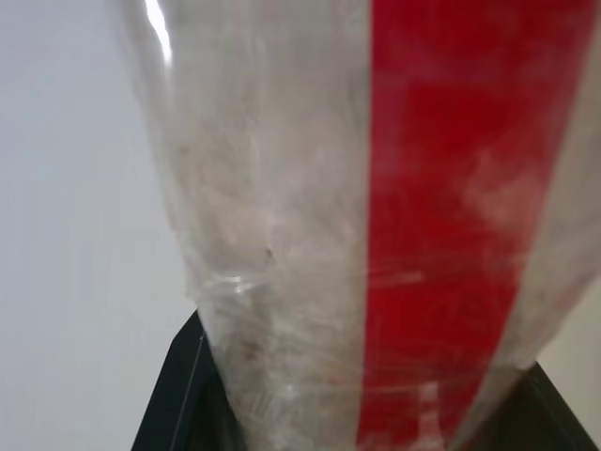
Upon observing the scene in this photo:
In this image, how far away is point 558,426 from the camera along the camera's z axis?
6.5 cm

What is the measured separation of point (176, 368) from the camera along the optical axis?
68mm

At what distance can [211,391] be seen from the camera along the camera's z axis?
0.220 feet

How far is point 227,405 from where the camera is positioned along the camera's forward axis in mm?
67

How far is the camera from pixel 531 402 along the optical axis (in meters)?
0.068

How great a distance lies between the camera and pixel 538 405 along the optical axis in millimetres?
67

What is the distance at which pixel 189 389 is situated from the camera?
0.064 m

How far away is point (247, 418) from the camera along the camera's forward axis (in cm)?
6.3
